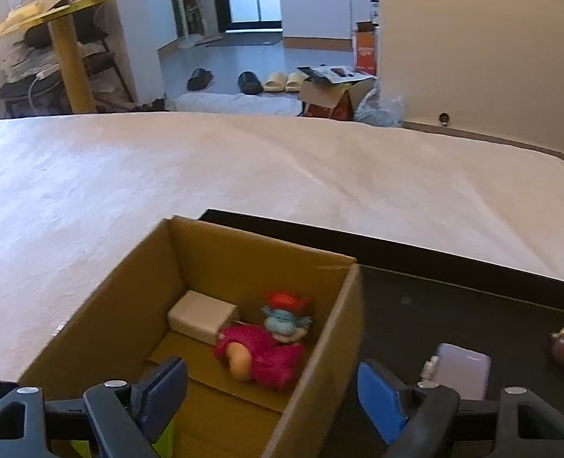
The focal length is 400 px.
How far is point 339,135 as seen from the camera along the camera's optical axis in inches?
24.07

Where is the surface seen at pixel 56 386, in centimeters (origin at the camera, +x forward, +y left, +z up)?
(21.7, 14.6, -9.9)

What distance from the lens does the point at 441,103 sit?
1.458 meters

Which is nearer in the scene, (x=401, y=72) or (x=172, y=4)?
(x=401, y=72)

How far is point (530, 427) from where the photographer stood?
0.070 m

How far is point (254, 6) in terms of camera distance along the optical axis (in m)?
3.022

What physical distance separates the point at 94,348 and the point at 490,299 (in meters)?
0.344

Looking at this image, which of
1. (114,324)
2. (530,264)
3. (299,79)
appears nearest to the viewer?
(114,324)

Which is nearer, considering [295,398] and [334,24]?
[295,398]

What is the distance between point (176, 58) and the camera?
273.1 centimetres

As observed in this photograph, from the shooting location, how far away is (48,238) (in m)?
0.470

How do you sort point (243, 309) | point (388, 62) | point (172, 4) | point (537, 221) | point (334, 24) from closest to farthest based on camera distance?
point (243, 309) < point (537, 221) < point (388, 62) < point (334, 24) < point (172, 4)

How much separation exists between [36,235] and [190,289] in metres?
0.294

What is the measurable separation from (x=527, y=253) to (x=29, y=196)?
2.322 ft

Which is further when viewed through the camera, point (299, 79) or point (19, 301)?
point (299, 79)

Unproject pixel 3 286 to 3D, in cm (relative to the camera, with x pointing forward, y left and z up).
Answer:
(40.1, 33.5, -6.2)

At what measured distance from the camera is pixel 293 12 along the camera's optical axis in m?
2.528

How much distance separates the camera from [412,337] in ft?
1.057

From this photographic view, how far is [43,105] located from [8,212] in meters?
1.115

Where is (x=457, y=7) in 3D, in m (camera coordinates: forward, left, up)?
(1.206, -0.628, 0.810)

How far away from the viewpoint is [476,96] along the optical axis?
1390 mm

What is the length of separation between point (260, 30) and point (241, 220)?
10.479 ft

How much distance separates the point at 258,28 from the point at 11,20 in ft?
8.596
